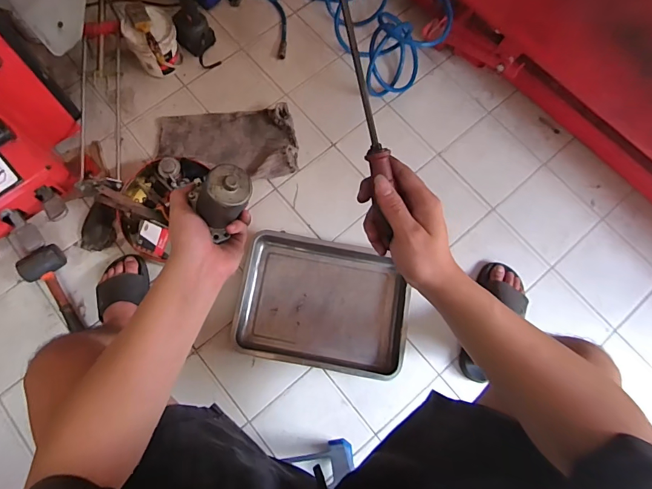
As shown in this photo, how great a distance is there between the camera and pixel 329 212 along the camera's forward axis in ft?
3.320

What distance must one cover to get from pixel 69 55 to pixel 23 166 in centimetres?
47.2

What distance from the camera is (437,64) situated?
3.787 ft

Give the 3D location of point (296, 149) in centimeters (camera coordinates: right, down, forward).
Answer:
(-8.0, -24.7, 103.0)

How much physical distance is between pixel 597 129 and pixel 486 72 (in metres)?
0.315

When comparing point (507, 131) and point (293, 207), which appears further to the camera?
point (507, 131)

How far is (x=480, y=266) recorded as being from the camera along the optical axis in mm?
1016

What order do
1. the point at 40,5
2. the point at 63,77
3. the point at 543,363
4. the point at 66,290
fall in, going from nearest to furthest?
1. the point at 543,363
2. the point at 40,5
3. the point at 66,290
4. the point at 63,77

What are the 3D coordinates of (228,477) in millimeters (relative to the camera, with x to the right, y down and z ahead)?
(-122, 288, 479)

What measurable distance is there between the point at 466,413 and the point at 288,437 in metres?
0.481

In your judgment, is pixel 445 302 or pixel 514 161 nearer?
pixel 445 302

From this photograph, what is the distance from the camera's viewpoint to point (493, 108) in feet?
3.711

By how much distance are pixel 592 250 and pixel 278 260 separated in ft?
2.667

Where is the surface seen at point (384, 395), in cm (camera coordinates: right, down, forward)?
(12.7, 33.8, 90.2)

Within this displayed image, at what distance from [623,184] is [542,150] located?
20.9 cm

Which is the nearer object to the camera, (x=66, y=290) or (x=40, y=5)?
(x=40, y=5)

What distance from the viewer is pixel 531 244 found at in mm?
1078

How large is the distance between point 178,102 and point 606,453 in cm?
108.6

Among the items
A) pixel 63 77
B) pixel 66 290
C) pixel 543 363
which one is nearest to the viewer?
pixel 543 363

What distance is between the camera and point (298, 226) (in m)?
0.998

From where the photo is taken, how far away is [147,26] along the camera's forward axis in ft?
3.072

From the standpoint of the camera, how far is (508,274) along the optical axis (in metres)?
1.000

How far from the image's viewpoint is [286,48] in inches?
43.62
